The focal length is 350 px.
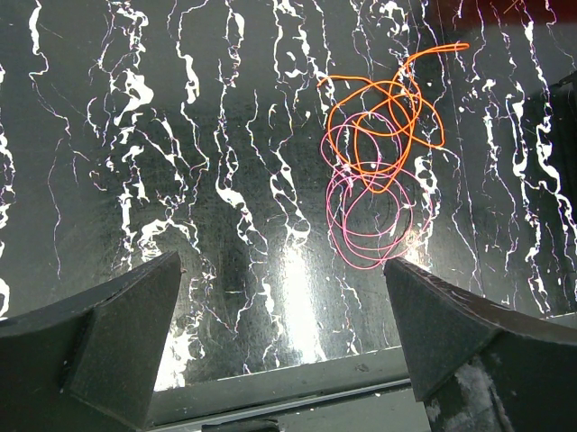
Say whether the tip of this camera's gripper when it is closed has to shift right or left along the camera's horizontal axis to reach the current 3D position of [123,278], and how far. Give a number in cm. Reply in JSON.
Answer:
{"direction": "left", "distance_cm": 5.0}

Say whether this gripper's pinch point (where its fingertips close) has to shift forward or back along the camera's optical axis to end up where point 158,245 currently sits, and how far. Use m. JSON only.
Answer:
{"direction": "forward", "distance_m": 0.186}

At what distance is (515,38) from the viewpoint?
44.1 cm

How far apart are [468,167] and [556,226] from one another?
0.135 metres

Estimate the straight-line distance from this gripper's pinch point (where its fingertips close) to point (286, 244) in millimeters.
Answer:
209

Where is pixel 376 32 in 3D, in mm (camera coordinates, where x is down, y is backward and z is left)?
(-217, -404, -100)

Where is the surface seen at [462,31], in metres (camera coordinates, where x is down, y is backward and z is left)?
(-0.232, -0.427, -0.213)

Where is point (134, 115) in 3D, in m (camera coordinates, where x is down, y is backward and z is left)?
(-0.102, -0.344, 0.153)

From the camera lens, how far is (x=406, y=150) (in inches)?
15.46

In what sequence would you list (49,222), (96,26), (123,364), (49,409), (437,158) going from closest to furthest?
(49,409) → (123,364) → (49,222) → (96,26) → (437,158)

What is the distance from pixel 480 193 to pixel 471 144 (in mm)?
60

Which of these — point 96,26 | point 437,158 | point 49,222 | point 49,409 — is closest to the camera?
point 49,409

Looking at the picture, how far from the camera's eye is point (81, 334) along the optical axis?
0.075m

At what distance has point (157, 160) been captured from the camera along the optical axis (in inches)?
13.52

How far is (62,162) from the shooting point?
32.7 cm

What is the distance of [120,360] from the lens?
94mm

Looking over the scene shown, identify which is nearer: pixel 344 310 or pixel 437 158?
pixel 344 310

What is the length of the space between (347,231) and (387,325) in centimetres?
10.7

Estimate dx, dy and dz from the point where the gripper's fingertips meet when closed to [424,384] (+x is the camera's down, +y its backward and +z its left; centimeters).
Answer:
(3.4, 3.8, -4.5)

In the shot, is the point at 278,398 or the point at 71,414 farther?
the point at 278,398

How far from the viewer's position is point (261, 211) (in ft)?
1.172

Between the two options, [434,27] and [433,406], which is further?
[434,27]

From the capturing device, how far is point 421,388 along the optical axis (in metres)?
0.113

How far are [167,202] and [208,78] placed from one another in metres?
0.136

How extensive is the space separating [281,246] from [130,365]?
0.260 metres

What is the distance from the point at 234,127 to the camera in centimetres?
36.1

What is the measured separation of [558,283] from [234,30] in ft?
1.551
